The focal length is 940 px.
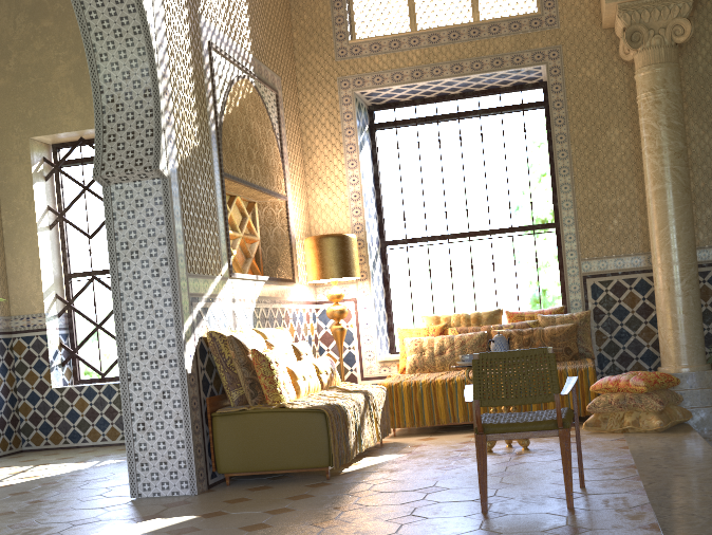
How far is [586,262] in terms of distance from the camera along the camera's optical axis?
43.1 feet

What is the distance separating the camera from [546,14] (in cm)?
1343

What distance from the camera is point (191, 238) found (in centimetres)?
970

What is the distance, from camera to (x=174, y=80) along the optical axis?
9.72m

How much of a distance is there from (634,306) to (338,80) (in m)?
5.42

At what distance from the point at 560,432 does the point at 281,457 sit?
325 centimetres

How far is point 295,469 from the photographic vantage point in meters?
9.29

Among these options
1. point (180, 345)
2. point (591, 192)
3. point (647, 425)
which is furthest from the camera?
point (591, 192)

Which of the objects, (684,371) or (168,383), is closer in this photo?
(168,383)

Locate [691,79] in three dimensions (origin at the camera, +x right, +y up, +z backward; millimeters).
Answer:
(4628, 2581, -12933)

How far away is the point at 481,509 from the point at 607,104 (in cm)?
790

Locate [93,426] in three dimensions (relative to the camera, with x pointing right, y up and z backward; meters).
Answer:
(-4.13, -2.51, -14.78)

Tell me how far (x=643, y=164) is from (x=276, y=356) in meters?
5.81

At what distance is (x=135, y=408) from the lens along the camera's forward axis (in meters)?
9.21

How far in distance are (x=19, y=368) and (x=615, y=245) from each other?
31.0 feet

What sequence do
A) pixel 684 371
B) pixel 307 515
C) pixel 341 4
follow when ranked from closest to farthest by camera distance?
pixel 307 515 → pixel 684 371 → pixel 341 4

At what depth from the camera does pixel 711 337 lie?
1270cm

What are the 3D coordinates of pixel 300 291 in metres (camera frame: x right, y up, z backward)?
(-0.78, -0.34, -13.25)

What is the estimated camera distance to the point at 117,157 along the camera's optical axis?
30.3 feet

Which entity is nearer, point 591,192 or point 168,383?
point 168,383

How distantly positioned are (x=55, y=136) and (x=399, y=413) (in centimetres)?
735

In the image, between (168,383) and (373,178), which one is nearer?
(168,383)

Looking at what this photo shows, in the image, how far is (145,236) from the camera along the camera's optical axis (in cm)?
926
